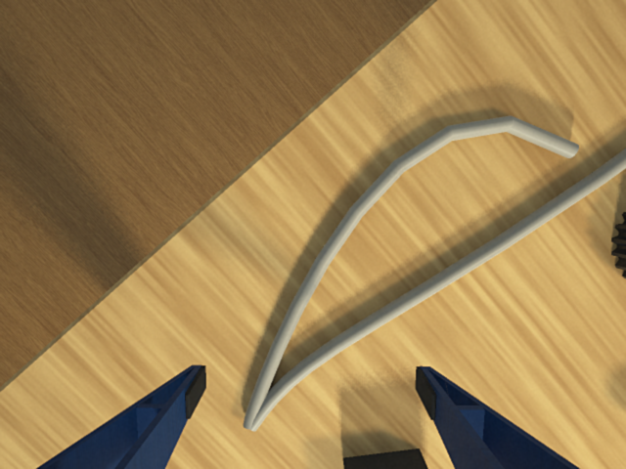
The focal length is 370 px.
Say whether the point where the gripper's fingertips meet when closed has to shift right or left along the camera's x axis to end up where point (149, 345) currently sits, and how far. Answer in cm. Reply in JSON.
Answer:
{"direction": "left", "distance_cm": 7.1}

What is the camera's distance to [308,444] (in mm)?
171

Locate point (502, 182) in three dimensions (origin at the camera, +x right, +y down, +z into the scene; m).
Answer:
(0.080, -0.022, 0.158)

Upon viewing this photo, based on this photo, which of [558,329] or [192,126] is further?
[192,126]

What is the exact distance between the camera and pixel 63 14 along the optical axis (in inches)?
33.85

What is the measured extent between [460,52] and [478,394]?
0.489ft

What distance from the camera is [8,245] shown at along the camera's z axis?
92.2cm

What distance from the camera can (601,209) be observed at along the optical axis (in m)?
0.161

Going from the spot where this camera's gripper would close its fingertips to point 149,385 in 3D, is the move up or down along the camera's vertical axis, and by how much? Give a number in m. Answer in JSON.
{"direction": "down", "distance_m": 0.018}

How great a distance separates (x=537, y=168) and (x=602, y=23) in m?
0.062

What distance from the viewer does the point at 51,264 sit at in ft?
3.050

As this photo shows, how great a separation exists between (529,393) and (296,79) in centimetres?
85.4

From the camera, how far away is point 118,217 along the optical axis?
0.919 metres

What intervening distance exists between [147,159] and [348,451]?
2.915ft

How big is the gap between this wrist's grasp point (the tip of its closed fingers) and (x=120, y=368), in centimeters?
9.3

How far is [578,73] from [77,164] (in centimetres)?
101.5

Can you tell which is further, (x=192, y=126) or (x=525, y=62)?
(x=192, y=126)

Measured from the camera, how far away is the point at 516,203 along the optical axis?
16.0 cm

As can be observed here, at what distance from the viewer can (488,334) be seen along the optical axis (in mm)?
167

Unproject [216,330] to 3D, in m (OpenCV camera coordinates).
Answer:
(-0.042, 0.042, 0.164)

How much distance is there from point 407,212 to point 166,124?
2.857ft

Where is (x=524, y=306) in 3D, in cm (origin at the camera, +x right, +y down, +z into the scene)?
(9.4, 3.2, 16.5)

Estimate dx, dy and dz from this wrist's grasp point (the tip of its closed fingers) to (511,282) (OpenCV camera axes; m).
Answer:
(0.088, -0.028, 0.036)

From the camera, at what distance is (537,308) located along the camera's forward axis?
0.165m
